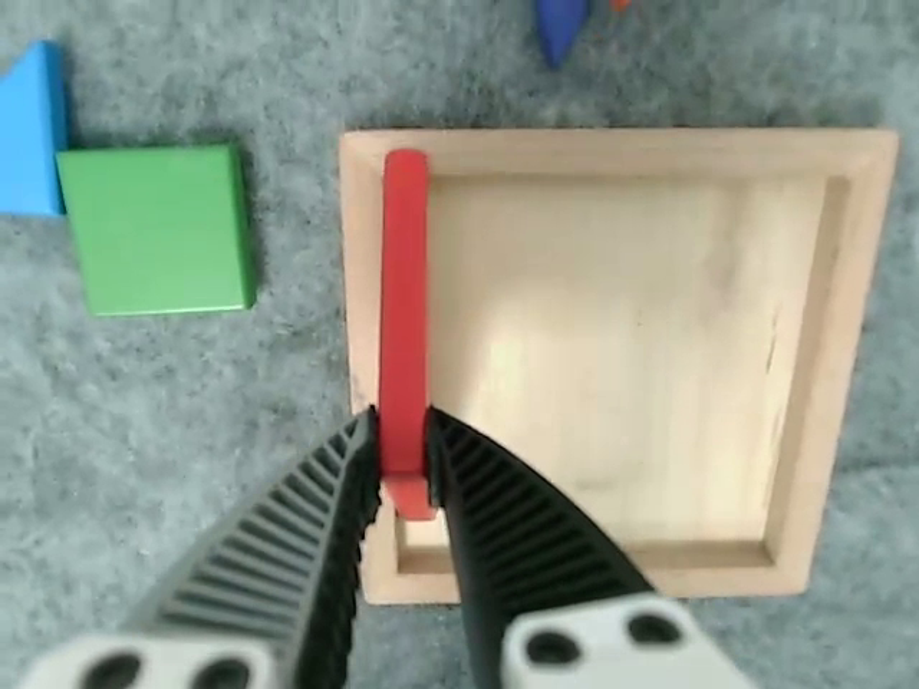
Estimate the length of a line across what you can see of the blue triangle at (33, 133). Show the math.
Real size: about 3.1 cm
Opposite edges: (33, 43), (33, 214)
Size in the image = 214 - 43 = 171 px
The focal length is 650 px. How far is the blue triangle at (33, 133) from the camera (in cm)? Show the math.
Depth = focal length * real size / size in the image = 650 * 3.1 / 171 = 11.8 cm
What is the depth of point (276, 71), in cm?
12.9
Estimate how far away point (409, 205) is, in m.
0.120
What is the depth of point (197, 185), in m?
0.123
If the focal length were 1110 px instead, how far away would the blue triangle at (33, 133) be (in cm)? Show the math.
Depth = focal length * real size / size in the image = 1110 * 3.1 / 171 = 20.1 cm
